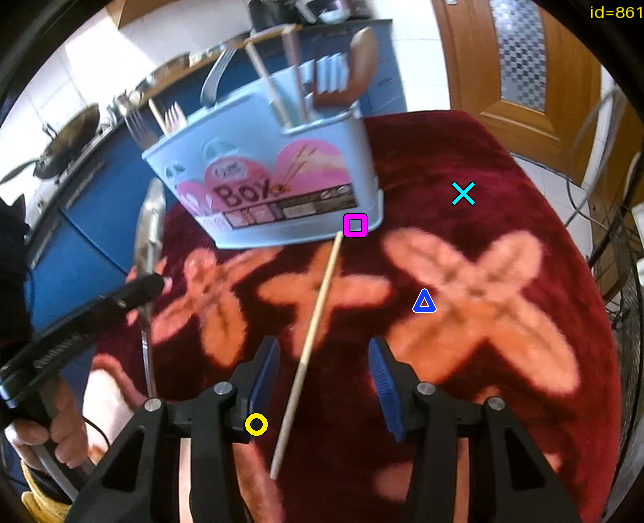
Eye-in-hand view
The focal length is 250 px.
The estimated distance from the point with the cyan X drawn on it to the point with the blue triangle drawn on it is 0.13 m.
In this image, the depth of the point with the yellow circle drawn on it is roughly 0.07 m.
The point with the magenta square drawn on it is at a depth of 0.21 m.
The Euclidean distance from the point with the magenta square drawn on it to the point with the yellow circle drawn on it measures 0.17 m.
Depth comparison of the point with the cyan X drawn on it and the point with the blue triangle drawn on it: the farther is the point with the cyan X drawn on it.
